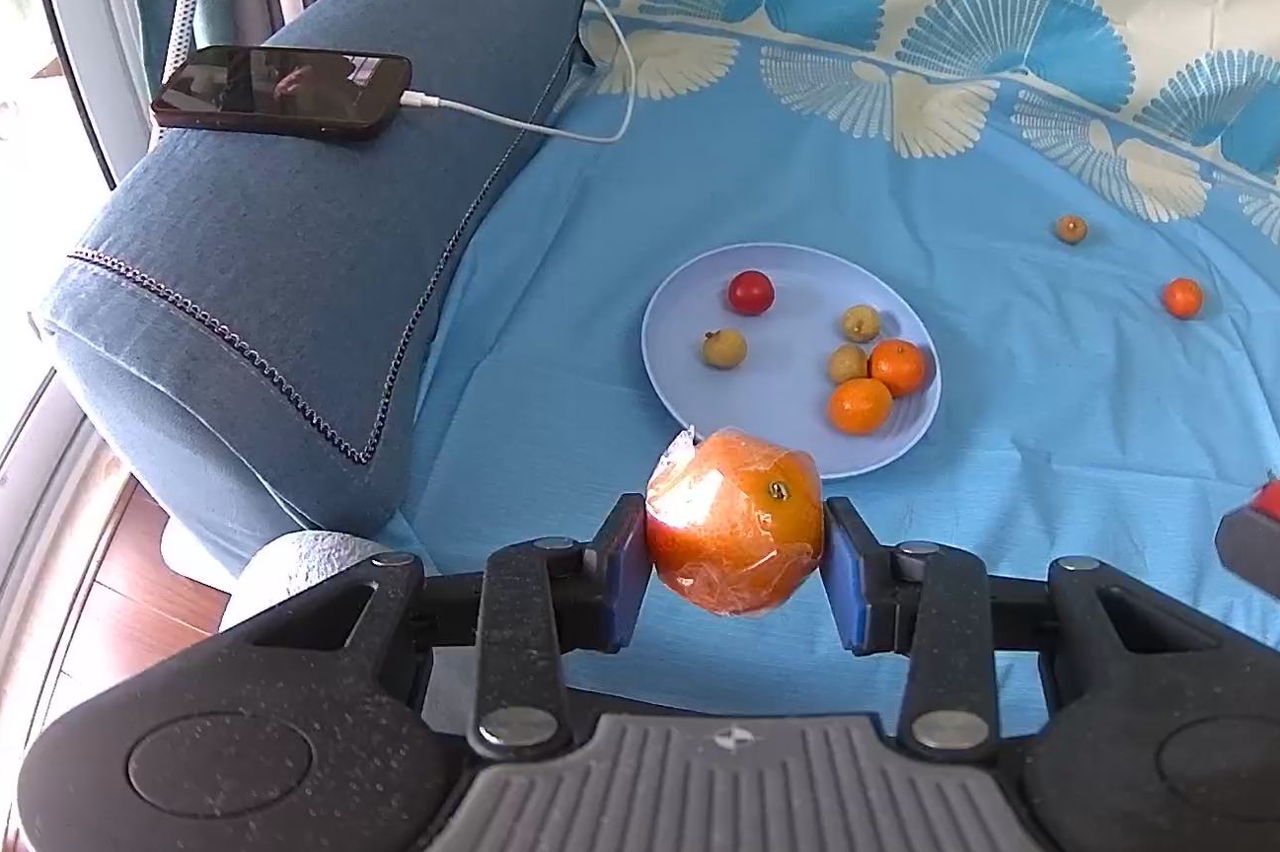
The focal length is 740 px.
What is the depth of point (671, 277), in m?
0.487
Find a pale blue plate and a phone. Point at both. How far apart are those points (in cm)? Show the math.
Pale blue plate: pixel (779, 390), depth ≈ 46.9 cm
Phone: pixel (225, 88), depth ≈ 33.5 cm
Gap across the image ≈ 37.2 cm
Depth gap = 46.9 - 33.5 = 13.4 cm
Straight-line distance = √(gap across the image² + depth gap²) = √(37.2² + 13.4²) = 39.5 cm
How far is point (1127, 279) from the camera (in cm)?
60.3
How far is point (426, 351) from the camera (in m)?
0.442
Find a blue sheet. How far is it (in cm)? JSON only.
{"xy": [1102, 426], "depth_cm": 48.6}
